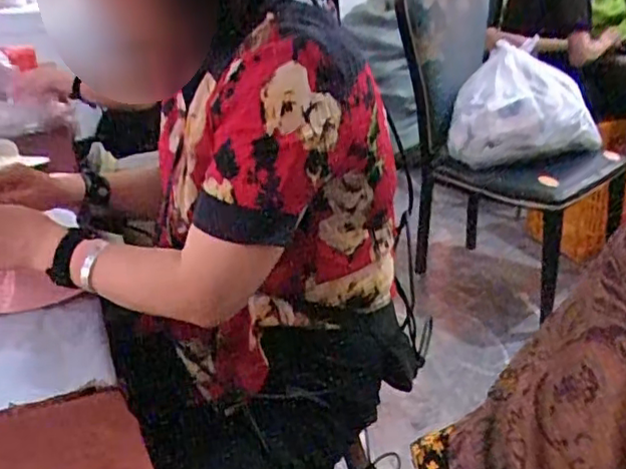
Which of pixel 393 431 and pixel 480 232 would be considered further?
pixel 480 232

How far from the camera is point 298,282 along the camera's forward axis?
2.369 ft

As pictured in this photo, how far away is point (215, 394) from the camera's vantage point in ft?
2.473

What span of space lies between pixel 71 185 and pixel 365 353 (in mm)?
494

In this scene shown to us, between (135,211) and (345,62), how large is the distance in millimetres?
497

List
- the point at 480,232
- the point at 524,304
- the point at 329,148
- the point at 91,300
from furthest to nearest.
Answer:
the point at 480,232
the point at 524,304
the point at 91,300
the point at 329,148

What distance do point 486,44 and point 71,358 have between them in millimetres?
1841

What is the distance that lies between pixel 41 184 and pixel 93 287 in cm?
25.2

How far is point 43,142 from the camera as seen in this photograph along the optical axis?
181.8cm

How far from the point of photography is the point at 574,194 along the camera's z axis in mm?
1739

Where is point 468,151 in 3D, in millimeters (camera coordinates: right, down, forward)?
(463, -245, 1830)

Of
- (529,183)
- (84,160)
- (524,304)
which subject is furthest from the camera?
(524,304)

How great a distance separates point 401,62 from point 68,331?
238.8 cm

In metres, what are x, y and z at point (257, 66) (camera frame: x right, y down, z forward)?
(-0.056, -0.168, 0.617)

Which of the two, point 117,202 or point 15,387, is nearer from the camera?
point 15,387

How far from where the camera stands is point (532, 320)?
184.4 cm

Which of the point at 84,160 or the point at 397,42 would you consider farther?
the point at 397,42

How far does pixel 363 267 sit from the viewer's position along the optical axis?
76.0cm

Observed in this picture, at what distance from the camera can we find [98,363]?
0.673 meters

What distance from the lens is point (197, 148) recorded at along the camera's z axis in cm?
64.4

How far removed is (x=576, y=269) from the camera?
2140mm

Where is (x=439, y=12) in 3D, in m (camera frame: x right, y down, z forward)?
(0.374, -0.656, 1.820)

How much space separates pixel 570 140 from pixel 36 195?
1478 mm
